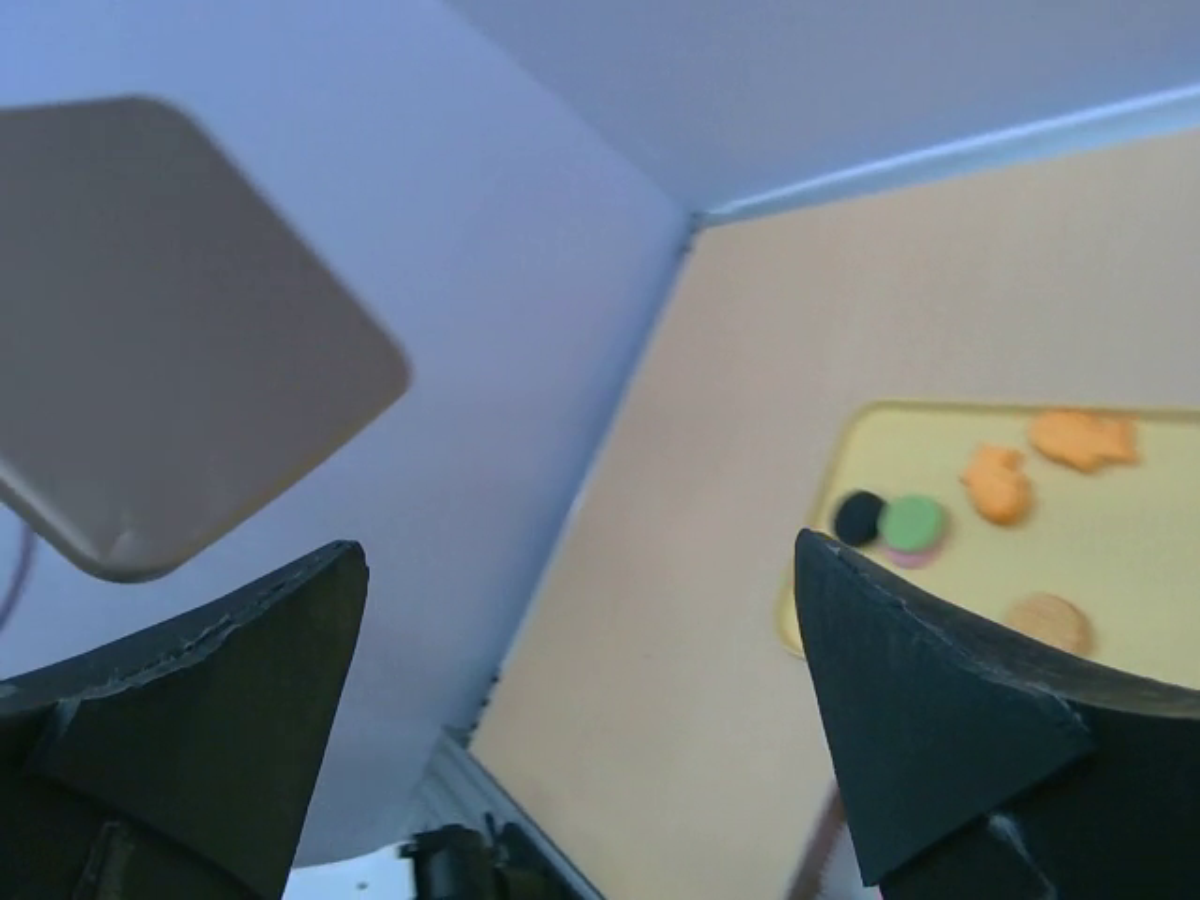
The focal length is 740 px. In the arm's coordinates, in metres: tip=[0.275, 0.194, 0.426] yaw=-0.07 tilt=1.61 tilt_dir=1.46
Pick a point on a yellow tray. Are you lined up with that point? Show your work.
Yellow tray: pixel (1107, 542)
Where the gripper would land if it went straight down: (1197, 884)
Offset right in the image ≈ 0.042 m (as if seen from straight overhead; perspective puts the point's pixel left of the landing spot)
Offset up in the image ≈ 0.174 m
Image right, in the arm's axes = (cos(yaw), sin(yaw)) = (cos(-0.07), sin(-0.07)) = (0.998, -0.070)
Image up, in the arm's axes = (-sin(yaw), cos(yaw)) = (0.070, 0.998)
Move = offset right · image right + offset up · image up = 0.042 · (0.998, -0.070) + 0.174 · (0.070, 0.998) = (0.054, 0.171) m
New position = tip + move = (0.275, 0.194) + (0.054, 0.171) = (0.329, 0.365) m
Distance to move = √(0.054² + 0.171²) = 0.179 m
Lined up (within 0.02 m)? 0.179 ≥ 0.02, so no
